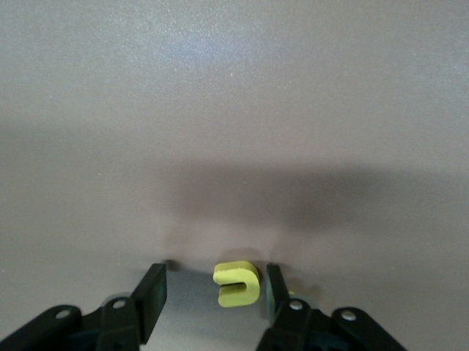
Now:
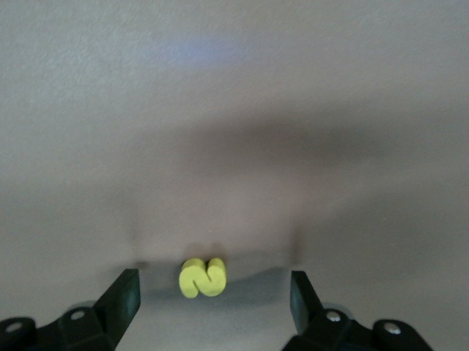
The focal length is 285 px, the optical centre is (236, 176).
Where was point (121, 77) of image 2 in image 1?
[311, 114]
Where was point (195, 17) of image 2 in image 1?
[400, 91]
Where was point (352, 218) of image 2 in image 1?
[448, 310]
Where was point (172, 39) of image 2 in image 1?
[371, 101]
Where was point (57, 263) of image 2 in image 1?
[165, 249]
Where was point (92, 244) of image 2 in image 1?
[207, 245]
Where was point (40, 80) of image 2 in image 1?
[239, 88]
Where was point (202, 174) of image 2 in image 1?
[338, 222]
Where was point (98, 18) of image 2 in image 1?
[317, 59]
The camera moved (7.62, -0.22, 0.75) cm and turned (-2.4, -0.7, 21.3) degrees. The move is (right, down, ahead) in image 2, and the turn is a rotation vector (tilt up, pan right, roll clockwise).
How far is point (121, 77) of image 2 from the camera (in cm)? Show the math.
Same point in image 1: (311, 114)
Lens distortion: small
Corrected for the turn = (311, 114) rotated by (2.4, 0.7, -21.3) degrees = (285, 77)
Shift in x = 285 - 121 = 164 px
Pixels from centre = 285 - 236 = 49 px
Depth = (focal length · move right - pixels from centre · move ahead) / shift = (285 · 7.62 - 49 · 0.75) / 164 = (2171.7 - 36.75) / 164 = 2134.95 / 164 = 13.0 cm
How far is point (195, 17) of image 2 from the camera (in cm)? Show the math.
Same point in image 1: (400, 91)
Lens distortion: small
Corrected for the turn = (400, 91) rotated by (2.4, 0.7, -21.3) degrees = (362, 21)
Shift in x = 362 - 195 = 167 px
Pixels from centre = 362 - 236 = 126 px
Depth = (focal length · move right - pixels from centre · move ahead) / shift = (285 · 7.62 - 126 · 0.75) / 167 = (2171.7 - 94.5) / 167 = 2077.2 / 167 = 12.4 cm
